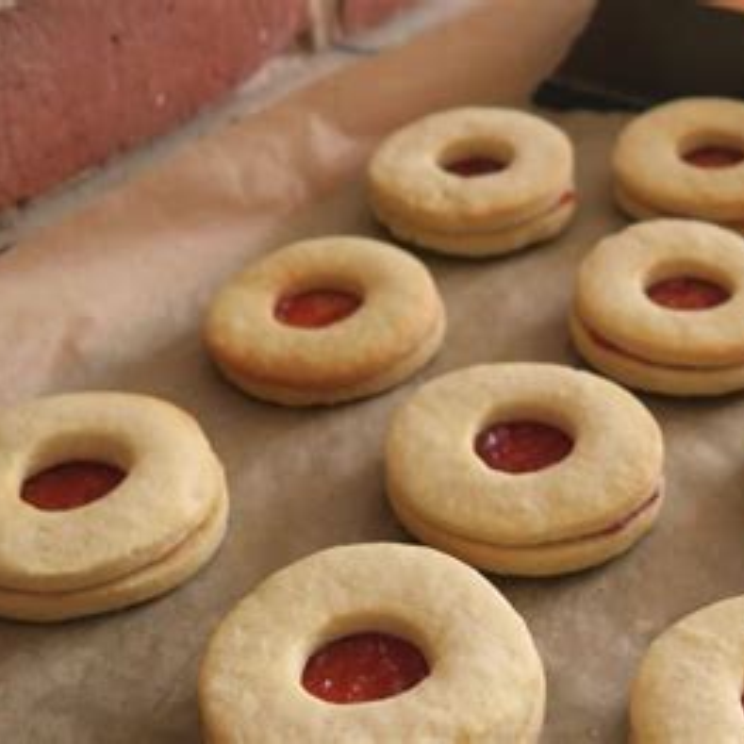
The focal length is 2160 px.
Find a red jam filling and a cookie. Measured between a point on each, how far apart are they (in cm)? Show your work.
Red jam filling: at (363, 669), depth ≈ 42.2 cm
Cookie: at (524, 468), depth ≈ 47.0 cm
Offset in the image plane ≈ 4.8 cm
Depth offset = 47.0 − 42.2 = 4.8 cm
Total distance = √(offset in the image plane² + depth offset²) = √(4.8² + 4.8²) = 6.8 cm
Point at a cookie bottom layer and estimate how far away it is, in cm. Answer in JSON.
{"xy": [536, 553], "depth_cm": 44.4}
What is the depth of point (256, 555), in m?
0.45
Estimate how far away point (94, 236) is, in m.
0.52
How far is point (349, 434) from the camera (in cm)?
48.5
